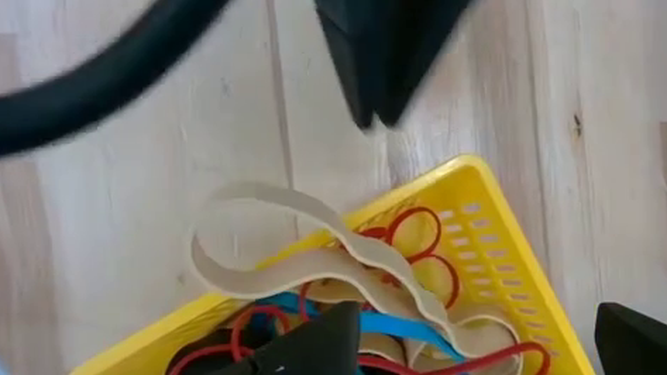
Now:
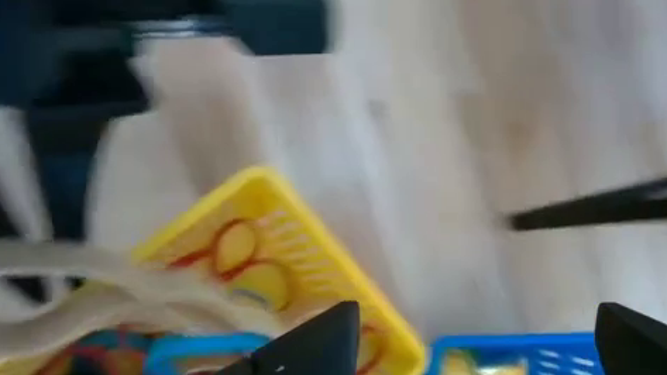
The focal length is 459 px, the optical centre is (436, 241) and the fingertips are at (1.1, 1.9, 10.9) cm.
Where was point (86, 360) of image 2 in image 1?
[264, 316]
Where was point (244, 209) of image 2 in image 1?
[433, 199]
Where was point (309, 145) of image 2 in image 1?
[505, 149]
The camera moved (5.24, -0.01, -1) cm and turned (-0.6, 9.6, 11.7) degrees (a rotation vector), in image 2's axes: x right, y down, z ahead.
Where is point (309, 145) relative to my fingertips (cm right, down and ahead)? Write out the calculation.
Match in image 1: (505, 149)
Lens distortion: small
Corrected for the turn = (505, 149) rotated by (0.6, -9.6, -11.7) degrees = (408, 141)
Parallax in x = 408 - 309 = 99 px
Pixels from centre = 408 - 436 = -28 px
Depth = (focal length · move right - pixels from centre · move ahead) / parallax = (459 · 5.24 - (-28) · (-1)) / 99 = (2405.16 - 28) / 99 = 2377.16 / 99 = 24.0 cm
Right of the camera = (x - centre x) · depth / focal length = (309 - 436) · 24.0 / 459 = -6.6 cm
Down from the camera = (y - centre y) · depth / focal length = (145 - 241) · 24.0 / 459 = -5.0 cm
From the fingertips = (right, down, depth) - fingertips = (-6.6, -5.0, 24.0) - (1.1, 1.9, 10.9) = (-7.7, -6.9, 13.1) cm
Would closing now pinch that exact spot? no
